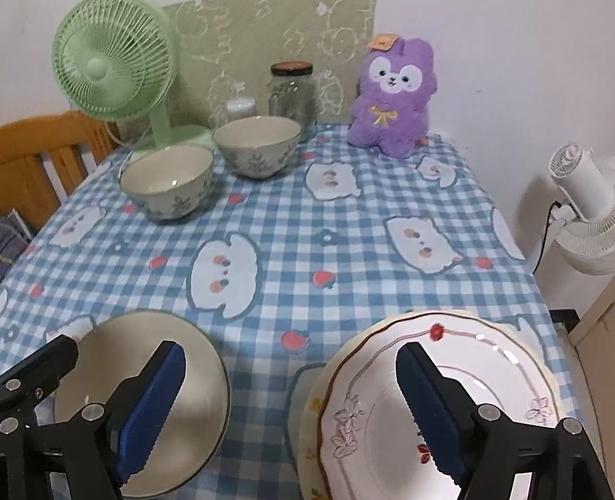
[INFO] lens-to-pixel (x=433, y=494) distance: 150 millimeters.
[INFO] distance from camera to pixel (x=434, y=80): 462 millimeters.
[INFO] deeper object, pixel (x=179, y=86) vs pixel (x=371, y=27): Pixel (x=179, y=86).
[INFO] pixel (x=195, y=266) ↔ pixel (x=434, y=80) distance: 474 millimeters.
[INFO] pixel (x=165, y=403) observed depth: 86 millimeters.
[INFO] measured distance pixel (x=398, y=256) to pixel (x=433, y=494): 245 millimeters.
